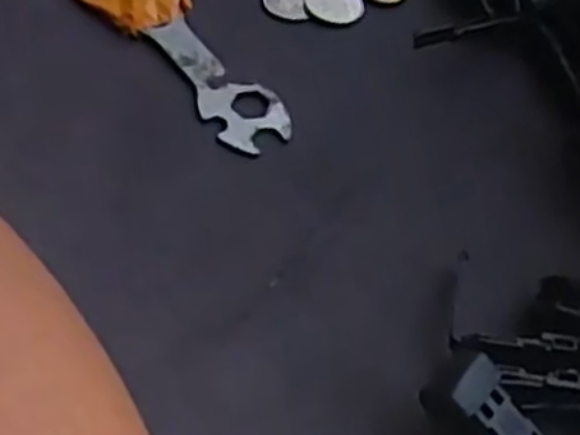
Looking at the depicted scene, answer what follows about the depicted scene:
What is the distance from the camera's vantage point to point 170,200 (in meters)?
0.330

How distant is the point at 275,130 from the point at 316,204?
1.49 inches

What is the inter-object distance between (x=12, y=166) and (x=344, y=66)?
132mm

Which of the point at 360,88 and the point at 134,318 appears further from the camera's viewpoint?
the point at 360,88

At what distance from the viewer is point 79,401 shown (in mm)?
217

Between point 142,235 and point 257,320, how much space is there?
2.00 inches

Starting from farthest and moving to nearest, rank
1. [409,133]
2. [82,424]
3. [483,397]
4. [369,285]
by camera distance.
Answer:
[409,133] > [369,285] > [483,397] > [82,424]

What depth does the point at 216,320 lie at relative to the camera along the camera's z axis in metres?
0.301

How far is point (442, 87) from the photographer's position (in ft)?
1.194

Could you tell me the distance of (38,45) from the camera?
1.218ft

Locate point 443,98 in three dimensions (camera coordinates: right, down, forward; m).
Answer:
(0.060, -0.046, 0.361)

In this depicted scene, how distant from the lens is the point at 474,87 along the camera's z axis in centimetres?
36.3

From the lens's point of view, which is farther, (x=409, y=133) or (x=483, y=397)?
(x=409, y=133)

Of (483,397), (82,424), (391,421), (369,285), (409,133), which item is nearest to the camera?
(82,424)

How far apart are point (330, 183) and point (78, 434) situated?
152 millimetres

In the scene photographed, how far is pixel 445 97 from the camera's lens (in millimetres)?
360

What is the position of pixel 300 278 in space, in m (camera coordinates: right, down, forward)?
(0.004, 0.021, 0.315)

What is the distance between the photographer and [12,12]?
0.383 meters

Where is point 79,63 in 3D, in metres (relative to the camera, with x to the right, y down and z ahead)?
(-0.078, -0.058, 0.365)

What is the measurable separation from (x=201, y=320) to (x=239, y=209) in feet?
0.151

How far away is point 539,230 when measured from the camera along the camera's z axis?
32.0 cm

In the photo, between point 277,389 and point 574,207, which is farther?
point 574,207

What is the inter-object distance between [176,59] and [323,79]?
0.187ft
